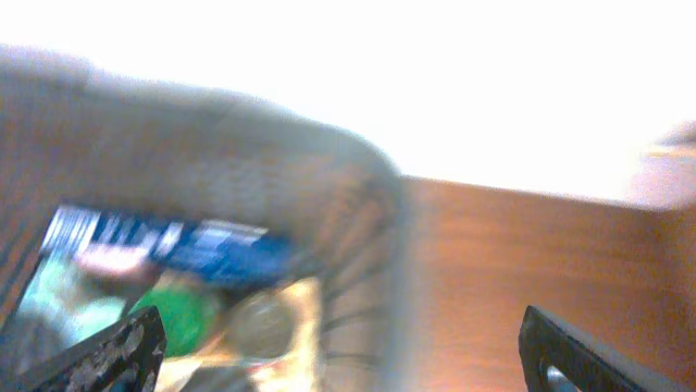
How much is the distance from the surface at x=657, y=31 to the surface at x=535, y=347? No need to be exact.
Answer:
389 mm.
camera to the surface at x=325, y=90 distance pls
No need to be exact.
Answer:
441 mm.
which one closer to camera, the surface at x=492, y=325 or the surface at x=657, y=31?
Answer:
The surface at x=657, y=31.
